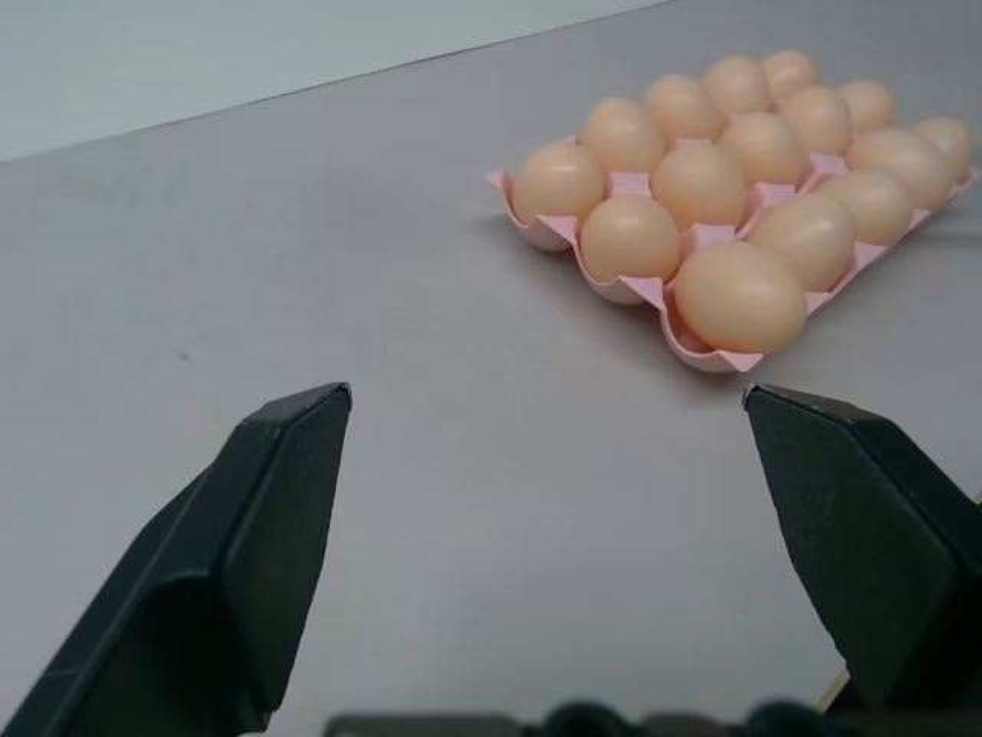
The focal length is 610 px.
How wide is the egg @ <741, 300> where the fingers would close on it?
Options: 43 millimetres | 280 millimetres | 150 millimetres | 81 millimetres
Answer: 43 millimetres
What is the depth value of the egg @ <741, 300>?
Options: 317 millimetres | 207 millimetres | 741 millimetres | 485 millimetres
Answer: 207 millimetres
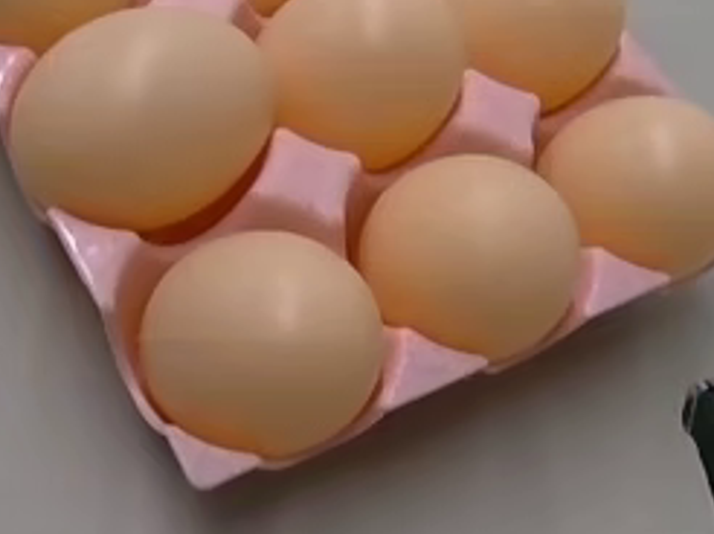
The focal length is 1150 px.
What is the depth value of the egg @ <262, 343>?
Options: 123 millimetres | 182 millimetres
Answer: 182 millimetres
